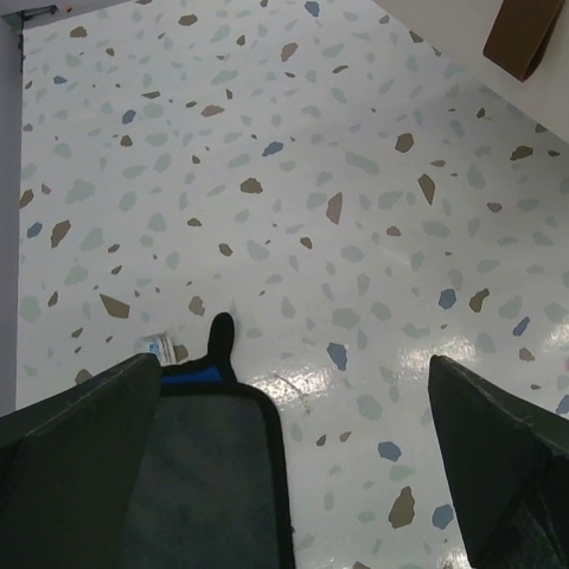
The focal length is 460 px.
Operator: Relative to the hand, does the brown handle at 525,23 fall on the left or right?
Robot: Right
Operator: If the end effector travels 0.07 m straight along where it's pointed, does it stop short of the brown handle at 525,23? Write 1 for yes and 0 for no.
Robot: 1
